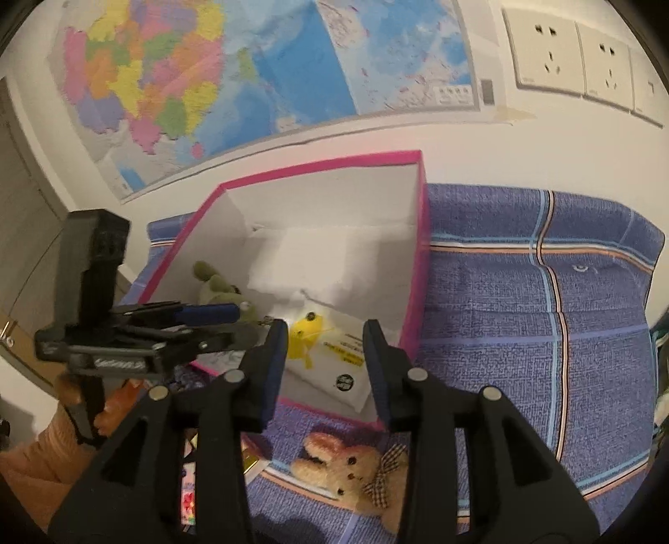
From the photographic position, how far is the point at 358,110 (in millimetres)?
244

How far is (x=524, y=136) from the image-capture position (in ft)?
0.610

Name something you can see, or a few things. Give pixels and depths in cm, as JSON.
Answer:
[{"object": "green plush toy", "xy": [218, 289], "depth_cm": 28.5}, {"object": "beige plush bunny", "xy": [356, 469], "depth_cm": 14.5}, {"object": "wall map", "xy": [251, 75], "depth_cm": 23.8}, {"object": "pink-rimmed white box", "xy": [318, 165], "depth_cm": 28.5}, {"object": "blue checked cloth", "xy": [523, 301], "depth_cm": 20.4}]

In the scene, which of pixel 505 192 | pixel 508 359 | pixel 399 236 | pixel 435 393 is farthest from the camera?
pixel 399 236

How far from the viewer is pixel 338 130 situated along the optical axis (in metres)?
0.273

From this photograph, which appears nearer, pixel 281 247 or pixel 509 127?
pixel 509 127

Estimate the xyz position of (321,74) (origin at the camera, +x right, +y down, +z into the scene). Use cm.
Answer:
(-0.4, -19.8, 22.0)

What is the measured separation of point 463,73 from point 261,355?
27.5 cm

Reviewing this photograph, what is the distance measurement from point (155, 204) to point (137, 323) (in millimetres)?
505

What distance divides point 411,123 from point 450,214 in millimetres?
114

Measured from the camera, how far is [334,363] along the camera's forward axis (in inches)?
9.00

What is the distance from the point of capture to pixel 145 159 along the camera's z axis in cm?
41.8

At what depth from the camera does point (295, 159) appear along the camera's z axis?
1.070ft

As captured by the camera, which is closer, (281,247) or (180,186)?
(281,247)

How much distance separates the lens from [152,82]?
0.262 m

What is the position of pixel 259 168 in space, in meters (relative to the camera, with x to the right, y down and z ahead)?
(-0.097, -0.139, 0.357)

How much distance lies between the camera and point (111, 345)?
4.20 inches

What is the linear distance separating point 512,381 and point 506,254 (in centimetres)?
14.8
